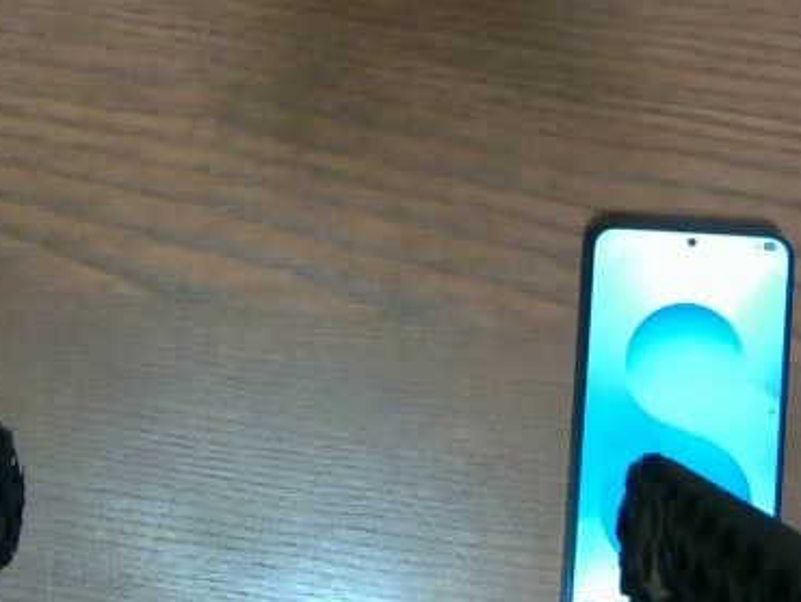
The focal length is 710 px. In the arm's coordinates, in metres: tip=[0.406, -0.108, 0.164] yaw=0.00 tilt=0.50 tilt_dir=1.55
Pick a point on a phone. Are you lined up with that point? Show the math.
Phone: pixel (683, 364)
Where the gripper would land: (309, 360)
Gap right in the image ≈ 0.137 m
Gap up in the image ≈ 0.000 m
Image right, in the arm's axes = (cos(yaw), sin(yaw)) = (cos(0.00), sin(0.00)) = (1.000, 0.000)
Image up, in the arm's axes = (-sin(yaw), cos(yaw)) = (0.000, 1.000)
Move = gap right * image right + gap up * image up = 0.137 * (1.000, 0.000) + 0.000 * (0.000, 1.000) = (0.137, 0.000) m
Target = tip + move = (0.406, -0.108) + (0.137, 0.000) = (0.543, -0.108) m
Length of the move = sqrt(0.137^2 + 0.000^2) = 0.137 m
Lined up (within 0.02 m)? 0.137 >= 0.02, so no
